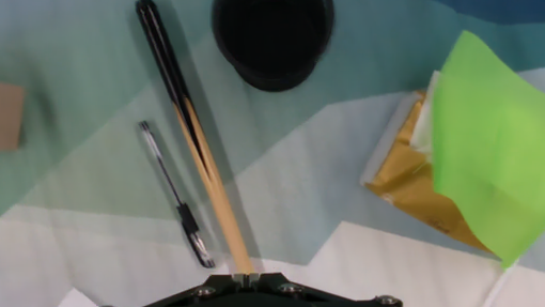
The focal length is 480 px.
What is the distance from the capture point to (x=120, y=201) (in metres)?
0.453

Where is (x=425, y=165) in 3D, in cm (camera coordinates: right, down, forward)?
(12.2, 0.9, 39.2)

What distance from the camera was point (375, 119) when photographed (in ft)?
1.478

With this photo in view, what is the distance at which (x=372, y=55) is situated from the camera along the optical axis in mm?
450

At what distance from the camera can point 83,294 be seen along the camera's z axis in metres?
0.454

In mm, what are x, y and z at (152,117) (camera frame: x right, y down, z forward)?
(-114, -34, 452)

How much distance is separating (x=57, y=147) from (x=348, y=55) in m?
0.288

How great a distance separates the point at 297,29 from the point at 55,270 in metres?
0.323

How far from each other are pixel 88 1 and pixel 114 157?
150 mm

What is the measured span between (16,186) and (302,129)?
0.916 ft

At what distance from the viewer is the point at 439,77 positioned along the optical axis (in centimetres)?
39.4

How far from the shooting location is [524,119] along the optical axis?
40.3 centimetres

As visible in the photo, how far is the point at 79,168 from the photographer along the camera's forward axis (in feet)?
1.487

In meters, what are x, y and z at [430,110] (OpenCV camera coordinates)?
(0.126, -0.034, 0.394)

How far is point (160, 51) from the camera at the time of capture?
0.437 m

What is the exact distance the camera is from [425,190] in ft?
1.306

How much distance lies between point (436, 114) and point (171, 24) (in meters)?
0.250

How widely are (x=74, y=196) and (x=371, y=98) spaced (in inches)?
11.60
